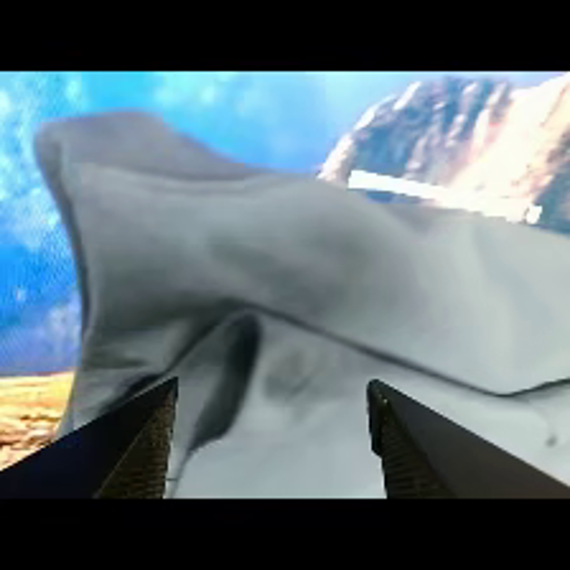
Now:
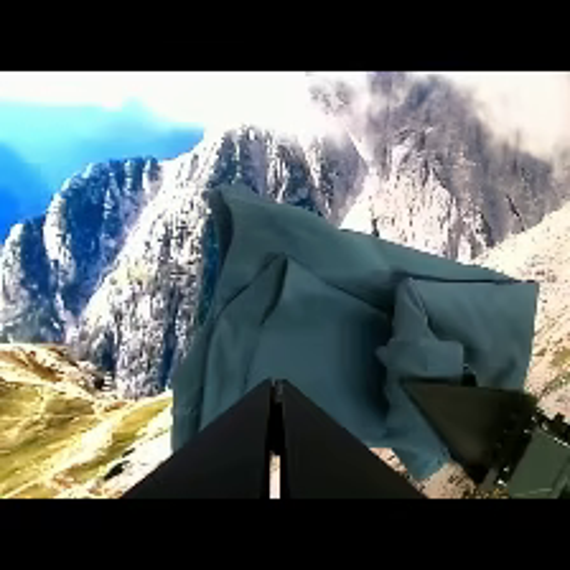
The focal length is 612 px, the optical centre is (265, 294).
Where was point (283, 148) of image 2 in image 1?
out of view
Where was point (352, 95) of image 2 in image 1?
out of view
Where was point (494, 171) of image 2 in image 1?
out of view
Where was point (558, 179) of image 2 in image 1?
out of view
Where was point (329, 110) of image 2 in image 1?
out of view
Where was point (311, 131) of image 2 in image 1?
out of view
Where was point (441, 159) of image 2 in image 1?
out of view
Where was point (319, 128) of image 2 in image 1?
out of view
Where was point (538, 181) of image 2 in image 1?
out of view
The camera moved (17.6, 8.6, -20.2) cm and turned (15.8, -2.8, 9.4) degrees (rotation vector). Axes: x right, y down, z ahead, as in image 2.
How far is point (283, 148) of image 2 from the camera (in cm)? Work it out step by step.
In image 1: out of view, so can't triangulate
Depth: about 48.3 cm
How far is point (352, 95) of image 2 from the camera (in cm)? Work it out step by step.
In image 1: out of view, so can't triangulate
Depth: about 50.0 cm
